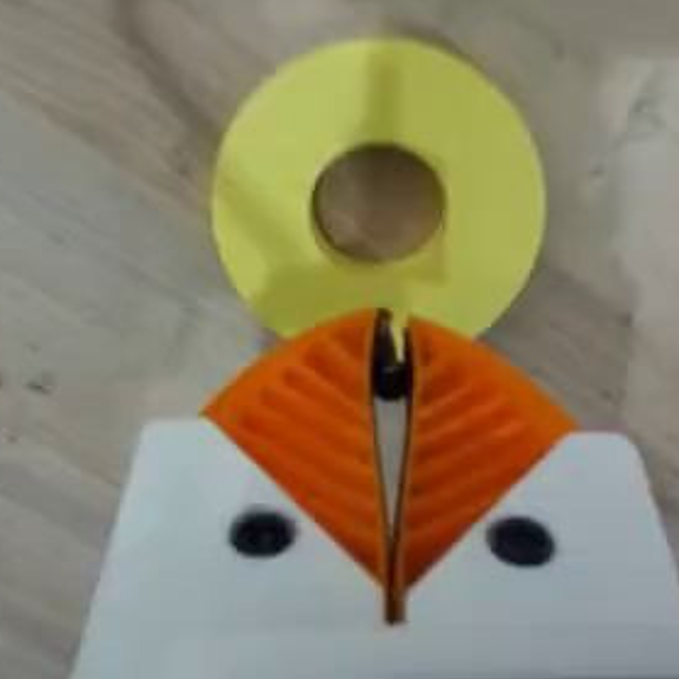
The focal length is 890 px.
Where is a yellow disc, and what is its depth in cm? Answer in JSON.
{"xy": [372, 91], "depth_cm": 22.2}
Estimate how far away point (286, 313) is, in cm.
24.3
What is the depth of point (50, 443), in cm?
27.4
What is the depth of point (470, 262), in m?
0.237
